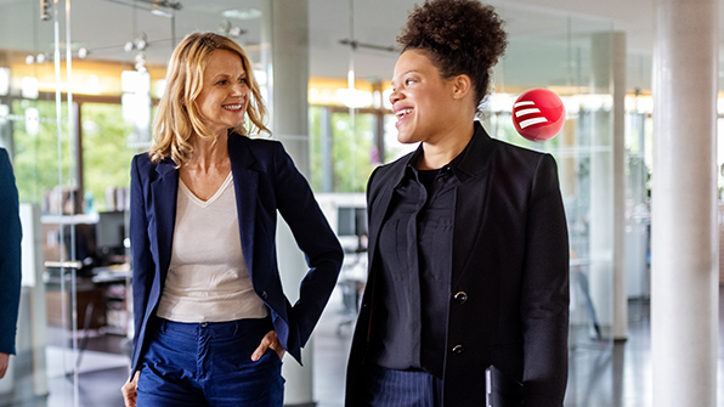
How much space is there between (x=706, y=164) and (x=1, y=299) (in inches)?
155

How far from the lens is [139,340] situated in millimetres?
2011

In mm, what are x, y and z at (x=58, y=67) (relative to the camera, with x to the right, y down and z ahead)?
(-1843, -827, 4697)

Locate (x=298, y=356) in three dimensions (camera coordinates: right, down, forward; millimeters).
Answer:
(-174, 418, 2111)

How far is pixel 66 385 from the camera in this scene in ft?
15.6

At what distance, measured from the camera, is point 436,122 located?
164cm

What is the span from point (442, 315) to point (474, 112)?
1.49 ft

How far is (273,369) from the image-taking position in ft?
6.78

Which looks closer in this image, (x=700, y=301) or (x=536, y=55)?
(x=700, y=301)

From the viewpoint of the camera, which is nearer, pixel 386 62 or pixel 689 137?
pixel 689 137

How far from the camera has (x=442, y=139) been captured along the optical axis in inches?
65.5

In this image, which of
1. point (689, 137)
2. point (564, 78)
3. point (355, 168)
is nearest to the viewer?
point (689, 137)

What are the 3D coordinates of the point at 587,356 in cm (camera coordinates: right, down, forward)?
(208, 142, 715)

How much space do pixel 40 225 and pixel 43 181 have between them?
31 cm

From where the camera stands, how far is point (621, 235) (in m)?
7.71

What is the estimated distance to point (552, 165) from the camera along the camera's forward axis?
5.18ft

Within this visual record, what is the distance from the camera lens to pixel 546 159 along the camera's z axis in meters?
1.57

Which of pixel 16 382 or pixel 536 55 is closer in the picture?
pixel 16 382

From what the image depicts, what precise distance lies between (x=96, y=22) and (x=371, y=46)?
1.98 meters

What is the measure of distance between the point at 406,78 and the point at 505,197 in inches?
13.0

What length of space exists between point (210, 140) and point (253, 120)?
13cm

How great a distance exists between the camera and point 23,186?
5.43 meters

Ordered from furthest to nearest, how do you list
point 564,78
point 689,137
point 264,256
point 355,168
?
point 564,78
point 355,168
point 689,137
point 264,256
